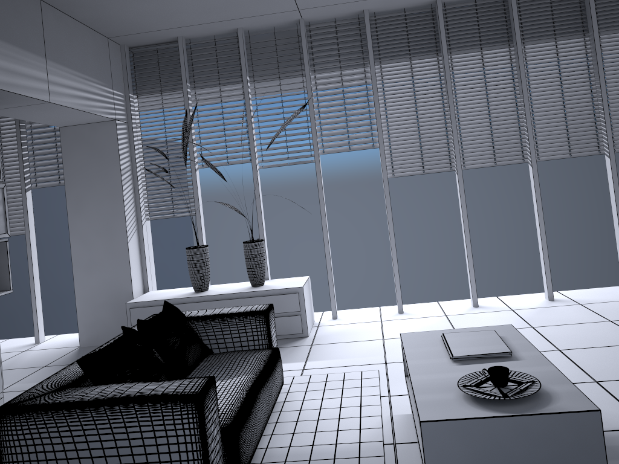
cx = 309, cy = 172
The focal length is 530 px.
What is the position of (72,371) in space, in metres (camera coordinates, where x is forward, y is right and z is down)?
(2.56, -1.14, 0.96)

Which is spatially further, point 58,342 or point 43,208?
point 43,208

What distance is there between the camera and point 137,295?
17.6 feet

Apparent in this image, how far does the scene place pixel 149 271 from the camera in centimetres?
561

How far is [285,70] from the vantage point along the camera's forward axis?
18.9 feet

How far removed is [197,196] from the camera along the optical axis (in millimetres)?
5505

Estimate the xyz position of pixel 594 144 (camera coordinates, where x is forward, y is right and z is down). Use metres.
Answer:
(5.23, 2.80, -0.28)

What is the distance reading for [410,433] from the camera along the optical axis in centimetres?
273

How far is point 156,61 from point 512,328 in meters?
4.41

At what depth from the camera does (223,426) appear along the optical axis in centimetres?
233

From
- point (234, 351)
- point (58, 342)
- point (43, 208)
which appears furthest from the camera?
point (43, 208)

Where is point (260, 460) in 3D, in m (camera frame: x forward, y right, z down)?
(2.62, -0.24, 1.42)

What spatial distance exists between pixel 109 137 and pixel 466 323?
3.83m

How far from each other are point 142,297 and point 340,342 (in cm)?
200

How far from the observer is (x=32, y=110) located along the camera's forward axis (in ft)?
14.7

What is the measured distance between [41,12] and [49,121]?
1.14 meters

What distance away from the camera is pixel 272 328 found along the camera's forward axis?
361 centimetres

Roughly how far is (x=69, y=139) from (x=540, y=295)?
16.4 feet

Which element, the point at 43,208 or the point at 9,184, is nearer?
the point at 9,184

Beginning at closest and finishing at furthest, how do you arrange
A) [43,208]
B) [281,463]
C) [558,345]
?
[281,463], [558,345], [43,208]

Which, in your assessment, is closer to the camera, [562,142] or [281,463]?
[281,463]

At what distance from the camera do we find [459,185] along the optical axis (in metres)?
5.22

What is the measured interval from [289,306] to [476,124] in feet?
8.46
